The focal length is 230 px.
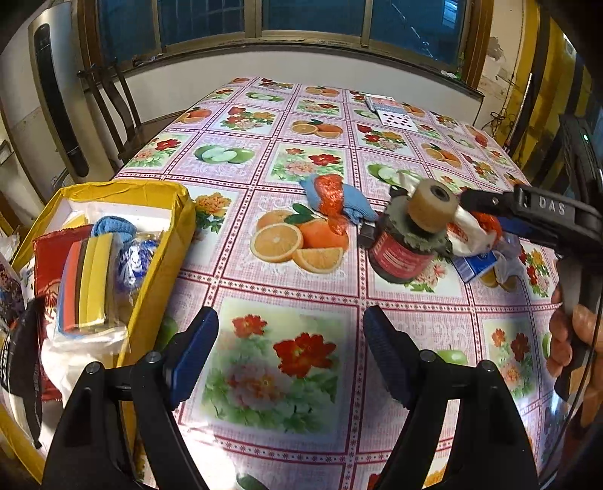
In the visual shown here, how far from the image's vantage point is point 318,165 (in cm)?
29.0

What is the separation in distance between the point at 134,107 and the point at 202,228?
139.8 centimetres

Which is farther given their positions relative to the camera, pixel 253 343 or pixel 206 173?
pixel 206 173

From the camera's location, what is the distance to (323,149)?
31.8cm

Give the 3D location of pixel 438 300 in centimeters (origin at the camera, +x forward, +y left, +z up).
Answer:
(17.8, -13.6, -4.9)

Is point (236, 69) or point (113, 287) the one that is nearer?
point (113, 287)

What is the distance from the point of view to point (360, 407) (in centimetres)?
12.7

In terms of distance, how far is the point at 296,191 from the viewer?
0.26 meters

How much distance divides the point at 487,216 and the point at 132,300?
1.011 feet

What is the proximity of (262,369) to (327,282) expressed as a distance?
0.284 feet

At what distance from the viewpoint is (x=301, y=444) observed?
11.1 cm

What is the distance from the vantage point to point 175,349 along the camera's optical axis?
0.250ft

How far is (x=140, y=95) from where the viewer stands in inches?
43.19

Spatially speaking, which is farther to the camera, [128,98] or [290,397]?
[128,98]

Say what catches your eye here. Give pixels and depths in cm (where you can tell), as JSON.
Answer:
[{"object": "yellow box", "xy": [166, 264], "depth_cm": 15.4}, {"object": "red net", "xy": [334, 196]}, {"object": "chair", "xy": [109, 109]}]

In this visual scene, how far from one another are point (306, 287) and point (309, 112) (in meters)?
0.38

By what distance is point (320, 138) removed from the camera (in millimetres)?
339

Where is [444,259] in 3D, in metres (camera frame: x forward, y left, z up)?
(0.206, -0.163, -0.013)
